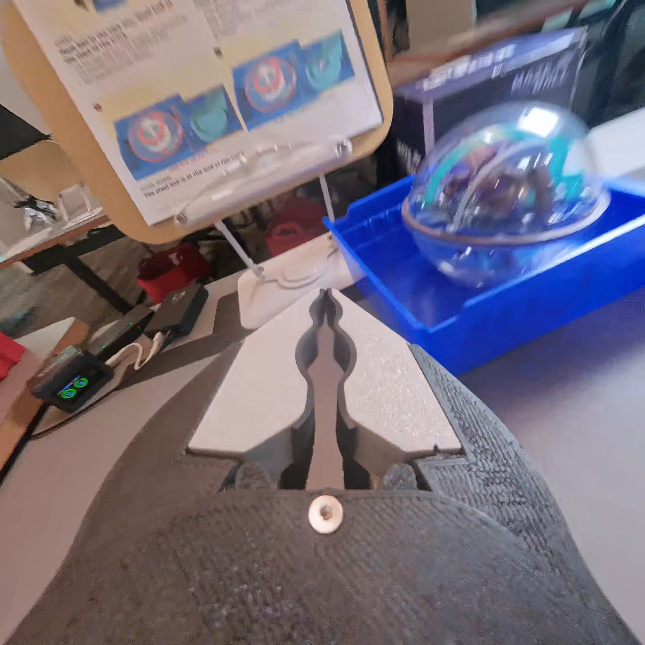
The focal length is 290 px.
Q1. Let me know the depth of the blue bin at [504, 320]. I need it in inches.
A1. 8.4 inches

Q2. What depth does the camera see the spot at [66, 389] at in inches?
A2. 15.6 inches

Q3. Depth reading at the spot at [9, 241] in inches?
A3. 144.6 inches

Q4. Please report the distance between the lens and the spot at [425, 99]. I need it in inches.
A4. 12.4 inches

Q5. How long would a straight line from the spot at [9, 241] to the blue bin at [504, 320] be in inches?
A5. 214.9 inches

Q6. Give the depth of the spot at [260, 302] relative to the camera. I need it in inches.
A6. 17.1 inches

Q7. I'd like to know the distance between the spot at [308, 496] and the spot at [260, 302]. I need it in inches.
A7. 15.7 inches

